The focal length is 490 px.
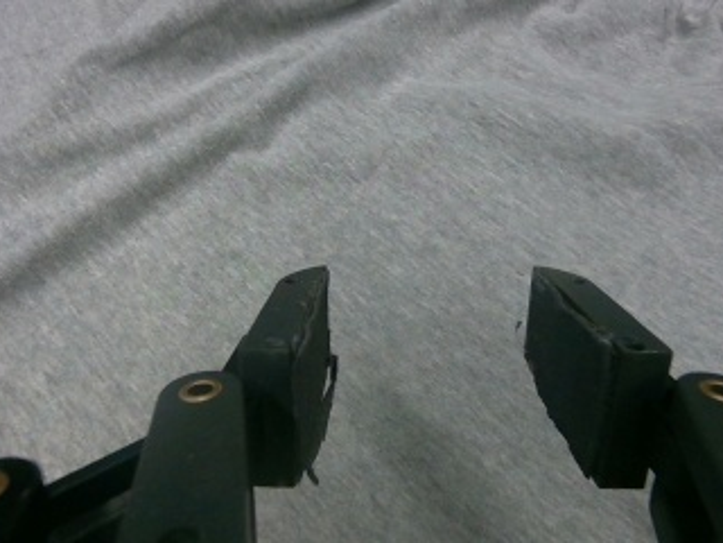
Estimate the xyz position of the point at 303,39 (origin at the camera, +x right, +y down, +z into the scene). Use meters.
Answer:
(-0.025, -0.102, 0.217)

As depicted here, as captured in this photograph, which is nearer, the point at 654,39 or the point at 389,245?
the point at 389,245

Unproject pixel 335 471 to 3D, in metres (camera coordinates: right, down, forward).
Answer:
(-0.007, 0.055, 0.135)

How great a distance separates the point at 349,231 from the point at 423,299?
3.6 cm

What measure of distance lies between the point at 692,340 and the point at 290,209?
13.8cm

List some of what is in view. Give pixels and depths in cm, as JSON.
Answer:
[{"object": "grey fabric", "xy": [247, 136], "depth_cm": 18.9}]

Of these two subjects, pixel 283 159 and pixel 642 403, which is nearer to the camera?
pixel 642 403

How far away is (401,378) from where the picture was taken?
145 millimetres

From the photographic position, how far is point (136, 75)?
0.685 ft

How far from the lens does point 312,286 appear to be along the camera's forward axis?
9.3 cm

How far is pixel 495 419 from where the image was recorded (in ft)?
0.45

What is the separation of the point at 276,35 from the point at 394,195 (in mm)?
102

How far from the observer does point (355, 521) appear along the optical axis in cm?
12.8

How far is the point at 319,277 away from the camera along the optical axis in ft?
0.32

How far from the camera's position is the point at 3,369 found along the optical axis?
6.05 inches

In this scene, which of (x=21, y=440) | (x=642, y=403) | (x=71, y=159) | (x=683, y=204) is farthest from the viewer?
(x=71, y=159)

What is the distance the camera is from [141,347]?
15.5cm

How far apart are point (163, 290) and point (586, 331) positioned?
0.437 ft
